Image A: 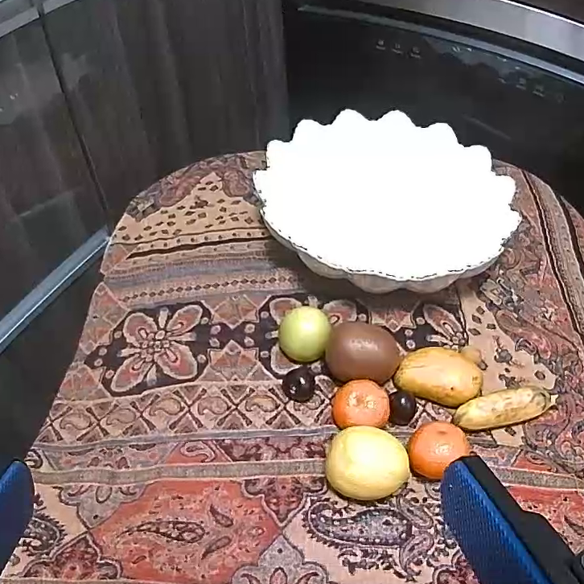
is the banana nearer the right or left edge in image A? right
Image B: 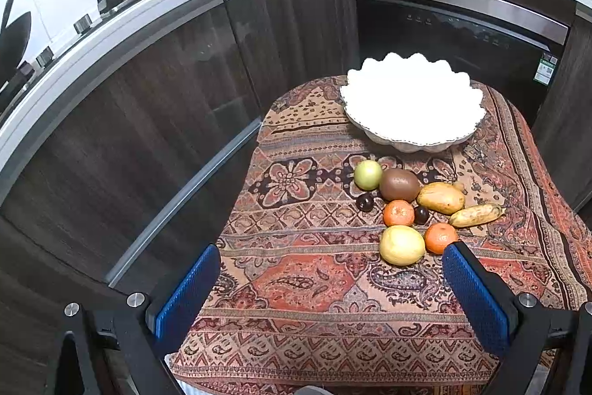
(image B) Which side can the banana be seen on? right
